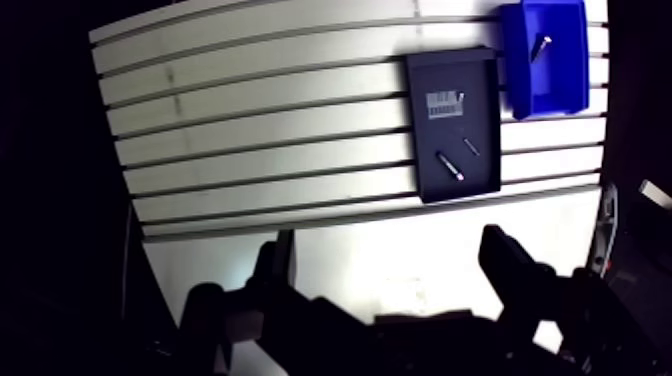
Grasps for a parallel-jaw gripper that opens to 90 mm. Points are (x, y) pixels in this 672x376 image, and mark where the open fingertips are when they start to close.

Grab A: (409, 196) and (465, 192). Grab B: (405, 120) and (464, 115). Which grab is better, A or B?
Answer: B

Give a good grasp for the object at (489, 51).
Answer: [[404, 130], [465, 122]]

